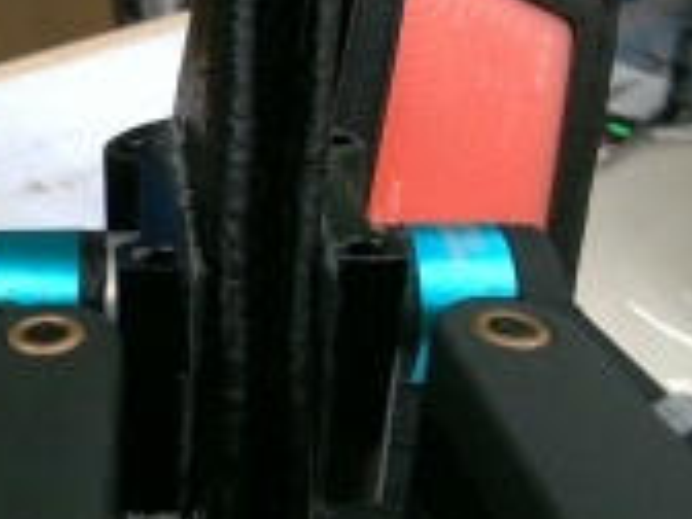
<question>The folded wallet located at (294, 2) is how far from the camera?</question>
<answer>The folded wallet located at (294, 2) lies at roughly 9.0 cm from the camera.</answer>
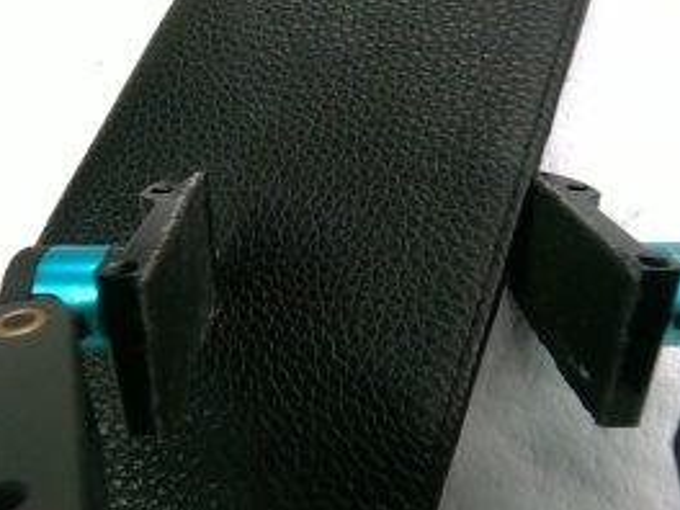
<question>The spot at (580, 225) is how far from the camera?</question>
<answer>The spot at (580, 225) lies at roughly 8.2 cm from the camera.</answer>
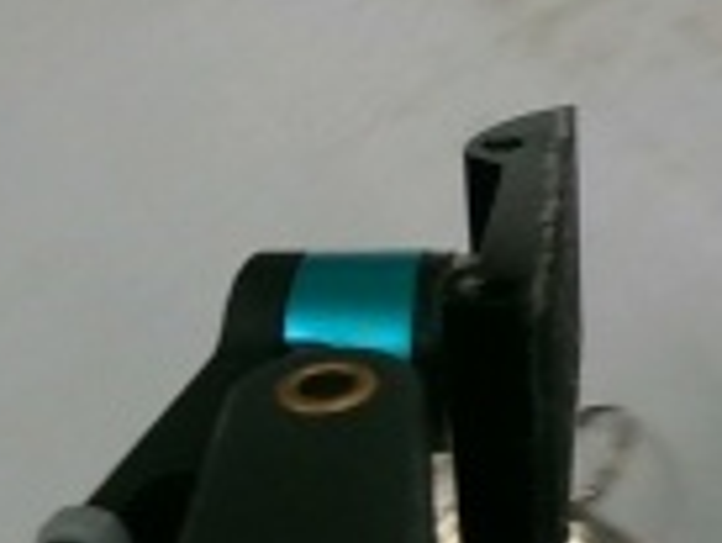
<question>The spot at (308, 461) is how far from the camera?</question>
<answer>The spot at (308, 461) lies at roughly 7.2 cm from the camera.</answer>
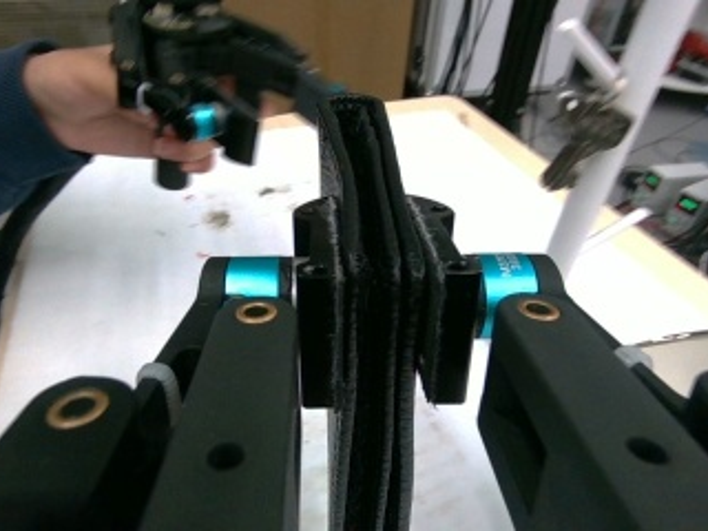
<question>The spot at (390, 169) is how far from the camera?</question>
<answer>The spot at (390, 169) lies at roughly 10.2 cm from the camera.</answer>
